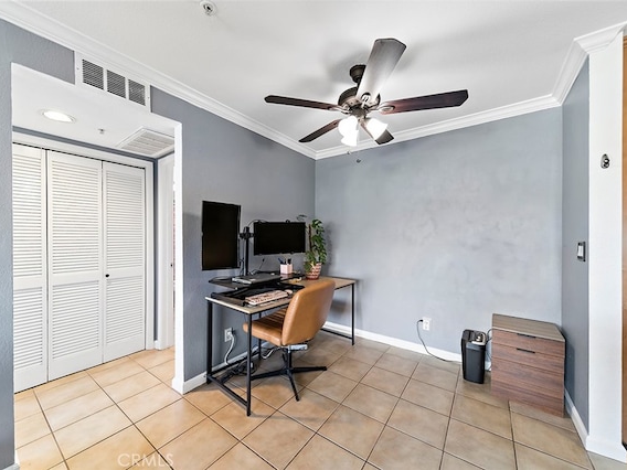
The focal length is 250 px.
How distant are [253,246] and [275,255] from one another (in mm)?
431

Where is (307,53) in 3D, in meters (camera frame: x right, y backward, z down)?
(-0.05, -1.66, -1.20)

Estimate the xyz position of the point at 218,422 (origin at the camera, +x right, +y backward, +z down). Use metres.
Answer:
(-0.68, -1.74, 1.32)

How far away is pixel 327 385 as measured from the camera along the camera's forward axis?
2201 mm

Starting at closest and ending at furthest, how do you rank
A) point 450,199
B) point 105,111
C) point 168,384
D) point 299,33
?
point 299,33 < point 105,111 < point 168,384 < point 450,199

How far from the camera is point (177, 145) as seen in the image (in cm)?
206

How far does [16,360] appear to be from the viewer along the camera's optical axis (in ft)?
6.51

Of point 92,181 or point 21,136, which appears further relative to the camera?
point 92,181

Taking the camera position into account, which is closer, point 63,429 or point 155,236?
point 63,429

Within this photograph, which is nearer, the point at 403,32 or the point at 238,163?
the point at 403,32

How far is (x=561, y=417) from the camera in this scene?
1.87 meters

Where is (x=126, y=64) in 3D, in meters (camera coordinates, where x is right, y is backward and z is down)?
(-1.27, -1.66, -1.16)

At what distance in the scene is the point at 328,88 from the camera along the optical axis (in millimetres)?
2058

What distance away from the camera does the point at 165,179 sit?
9.25ft

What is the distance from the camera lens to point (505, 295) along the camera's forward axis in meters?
2.44

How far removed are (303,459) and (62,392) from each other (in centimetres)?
211

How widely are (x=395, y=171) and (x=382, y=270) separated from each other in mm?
1217

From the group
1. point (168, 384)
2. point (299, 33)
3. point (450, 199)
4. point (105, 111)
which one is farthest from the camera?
point (450, 199)

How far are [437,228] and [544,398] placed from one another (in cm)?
159

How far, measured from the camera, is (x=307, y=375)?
2347mm

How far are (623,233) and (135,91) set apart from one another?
10.7ft

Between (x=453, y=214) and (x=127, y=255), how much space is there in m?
3.52

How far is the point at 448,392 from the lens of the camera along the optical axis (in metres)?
2.16
